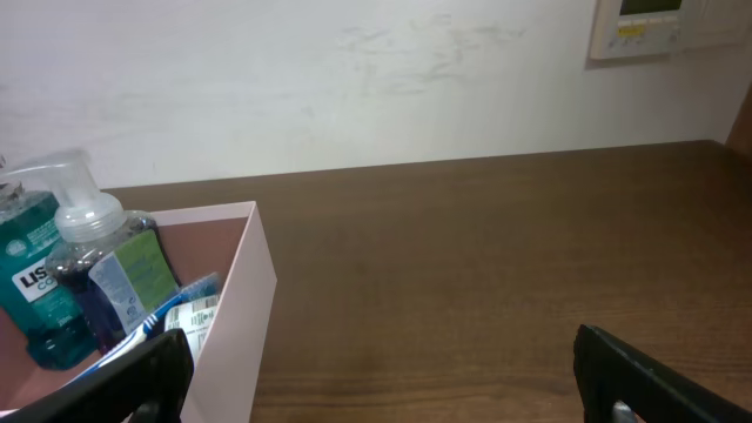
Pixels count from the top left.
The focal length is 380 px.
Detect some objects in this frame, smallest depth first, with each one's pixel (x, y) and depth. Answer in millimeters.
1. clear pump bottle: [113, 261], 285 mm
2. teal mouthwash bottle: [54, 327], 290 mm
3. pink storage box: [228, 240], 354 mm
4. white wall control panel: [622, 28], 544 mm

